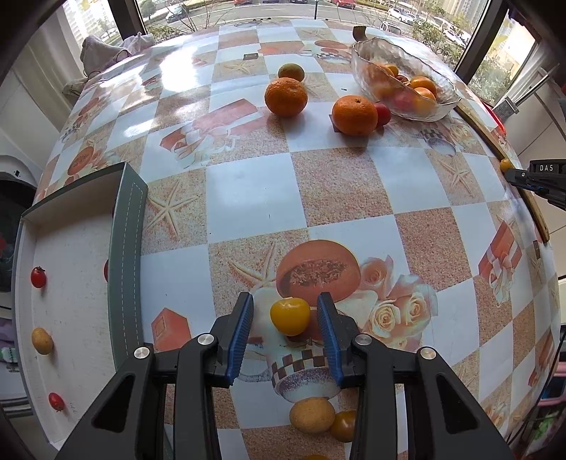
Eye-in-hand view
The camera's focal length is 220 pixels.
Depth of pixel (x=247, y=57) from the viewer in cm?
Answer:
Roughly 21.2 cm.
Distance, pixel (x=447, y=240) to pixel (x=315, y=255) in cm?
Answer:
Roughly 11.2 cm.
please estimate depth for pixel (x=224, y=307)
In cm, please.
Answer:
Roughly 12.6 cm.
Distance between pixel (x=118, y=169) and pixel (x=174, y=257) please
In cm, please.
Answer:
Roughly 8.3 cm.
Please report the distance between the lens and pixel (x=153, y=303). In cm, please.
Answer:
Roughly 12.5 cm.
How far from the camera would you say pixel (x=315, y=255) is in cm?
Answer:
Roughly 13.6 cm.
